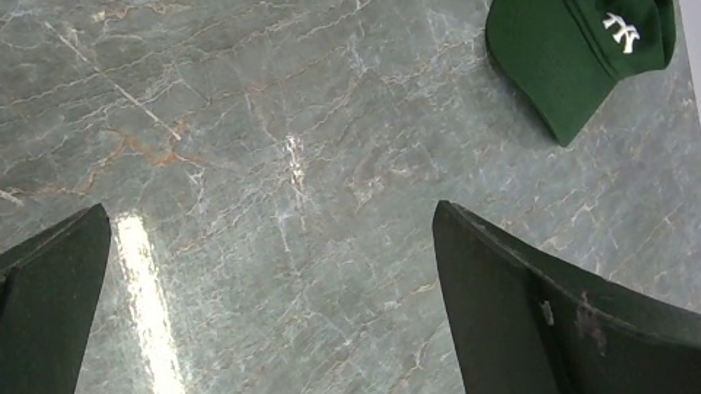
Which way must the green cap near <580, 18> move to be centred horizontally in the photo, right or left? left
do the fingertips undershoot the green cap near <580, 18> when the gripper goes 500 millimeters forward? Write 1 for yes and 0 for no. 0
